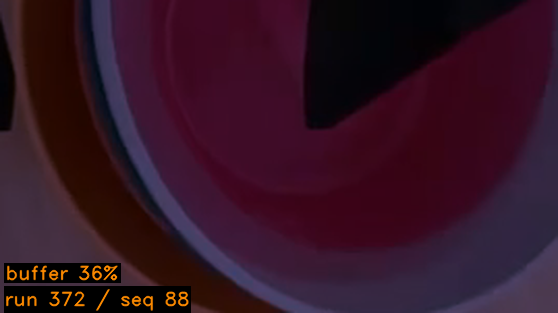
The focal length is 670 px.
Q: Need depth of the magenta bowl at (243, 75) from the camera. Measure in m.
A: approx. 0.218 meters
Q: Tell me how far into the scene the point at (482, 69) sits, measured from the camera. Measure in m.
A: approx. 0.219 meters
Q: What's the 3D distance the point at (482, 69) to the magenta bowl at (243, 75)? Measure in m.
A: approx. 0.075 meters
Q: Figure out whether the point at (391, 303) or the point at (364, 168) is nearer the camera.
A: the point at (391, 303)
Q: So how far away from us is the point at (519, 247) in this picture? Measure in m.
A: approx. 0.189 meters
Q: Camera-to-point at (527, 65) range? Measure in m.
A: approx. 0.210 meters
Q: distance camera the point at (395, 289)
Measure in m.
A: approx. 0.183 meters
